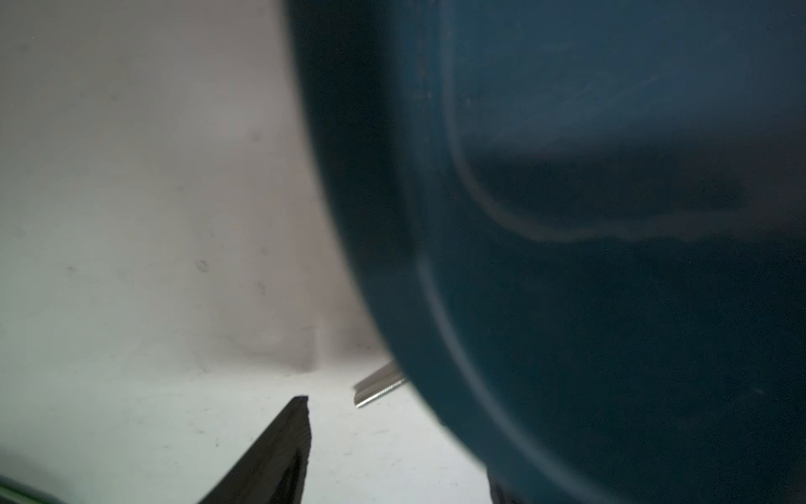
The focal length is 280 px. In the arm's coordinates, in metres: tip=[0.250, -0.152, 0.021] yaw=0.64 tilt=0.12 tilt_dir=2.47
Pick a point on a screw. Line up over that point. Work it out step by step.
Screw: at (377, 391)
Where the gripper would land: (400, 377)
Gap right in the picture ≈ -0.009 m
Gap up in the picture ≈ -0.007 m
Picture right, in the arm's axes = (cos(yaw), sin(yaw)) = (cos(0.64), sin(0.64)) = (0.802, 0.597)
Picture up, in the arm's axes = (-sin(yaw), cos(yaw)) = (-0.597, 0.802)
Move = gap right × picture right + gap up × picture up = -0.009 × (0.802, 0.597) + (-0.007) × (-0.597, 0.802) = (-0.003, -0.011) m
New position = tip + move = (0.250, -0.152) + (-0.003, -0.011) = (0.247, -0.163) m
Distance to move = √((-0.003)² + (-0.011)²) = 0.011 m
Already lined up (within 0.02 m)? 0.011 < 0.02, so yes
